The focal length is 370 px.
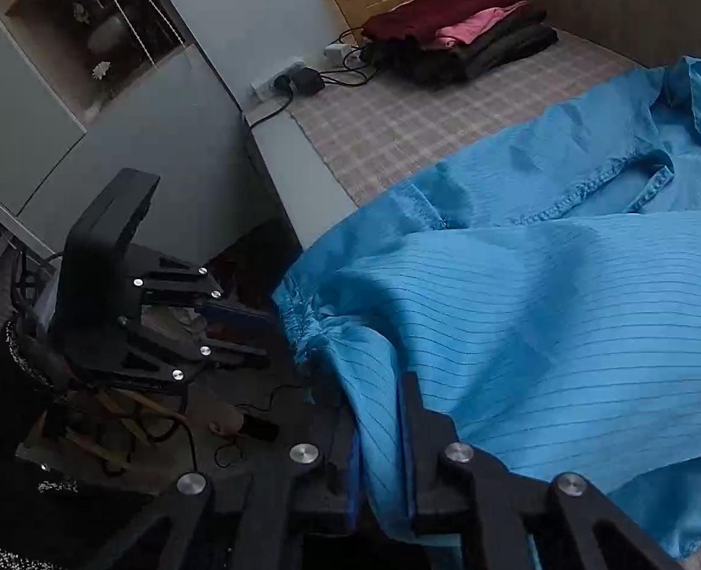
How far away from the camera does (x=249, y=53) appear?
65.4 centimetres

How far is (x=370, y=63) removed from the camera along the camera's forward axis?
2.054 feet

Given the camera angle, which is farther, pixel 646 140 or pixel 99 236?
pixel 646 140

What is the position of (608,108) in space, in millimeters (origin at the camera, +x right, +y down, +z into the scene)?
(330, -232, 352)

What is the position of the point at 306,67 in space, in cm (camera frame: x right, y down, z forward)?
(-10.4, -47.5, 70.9)

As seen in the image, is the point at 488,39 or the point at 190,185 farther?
the point at 190,185

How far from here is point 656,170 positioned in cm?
28.2

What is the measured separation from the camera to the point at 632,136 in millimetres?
318

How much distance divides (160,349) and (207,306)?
5.6 centimetres

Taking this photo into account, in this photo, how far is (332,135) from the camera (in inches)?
20.95

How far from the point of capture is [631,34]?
14.65 inches

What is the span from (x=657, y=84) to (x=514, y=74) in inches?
8.90

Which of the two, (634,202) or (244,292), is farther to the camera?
(244,292)

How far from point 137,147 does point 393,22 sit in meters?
0.629

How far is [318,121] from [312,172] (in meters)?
0.139

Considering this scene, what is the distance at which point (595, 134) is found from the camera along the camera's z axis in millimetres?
341

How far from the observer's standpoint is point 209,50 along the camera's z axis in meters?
0.617

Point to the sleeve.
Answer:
(560, 330)
